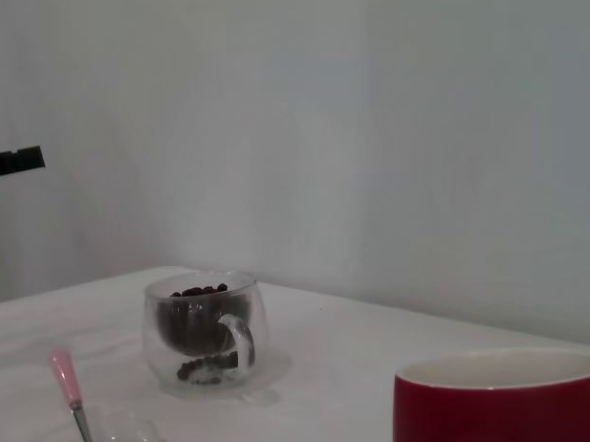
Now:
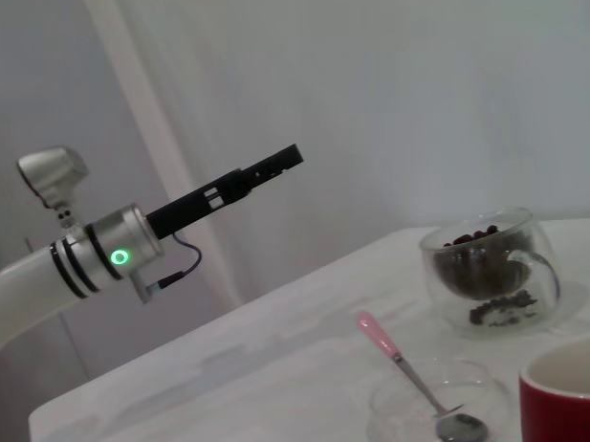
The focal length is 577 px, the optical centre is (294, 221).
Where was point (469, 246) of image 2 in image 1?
[190, 301]
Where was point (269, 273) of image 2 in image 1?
[23, 277]
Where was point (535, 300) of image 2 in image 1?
[237, 365]
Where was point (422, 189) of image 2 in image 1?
[194, 230]
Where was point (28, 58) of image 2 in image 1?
out of view
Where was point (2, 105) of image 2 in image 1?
out of view
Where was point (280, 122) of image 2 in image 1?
[72, 122]
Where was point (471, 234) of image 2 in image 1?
[202, 288]
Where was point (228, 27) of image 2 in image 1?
[40, 6]
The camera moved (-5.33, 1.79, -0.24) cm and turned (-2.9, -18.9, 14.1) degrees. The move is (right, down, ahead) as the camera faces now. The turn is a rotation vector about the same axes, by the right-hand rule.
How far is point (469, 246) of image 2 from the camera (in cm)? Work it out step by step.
In image 1: (190, 301)
Lens distortion: small
Without the rotation = (190, 301) rotated by (2.9, 18.9, -14.1) degrees = (399, 271)
Parallax in x = 399 - 469 = -70 px
Pixels from centre = 399 - 294 = 105 px
Depth = (focal length × move right - pixels from centre × move ahead) / parallax = (577 × (-5.33) - 105 × (-0.24)) / (-70) = (-3075.41 - (-25.2)) / (-70) = -3050.21 / (-70) = 43.6 cm
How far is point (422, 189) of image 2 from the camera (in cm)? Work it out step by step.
In image 1: (194, 230)
Lens distortion: small
Without the rotation = (194, 230) rotated by (2.9, 18.9, -14.1) degrees = (386, 201)
Parallax in x = 386 - 422 = -36 px
Pixels from centre = 386 - 294 = 92 px
Depth = (focal length × move right - pixels from centre × move ahead) / parallax = (577 × (-5.33) - 92 × (-0.24)) / (-36) = (-3075.41 - (-22.08)) / (-36) = -3053.33 / (-36) = 84.8 cm
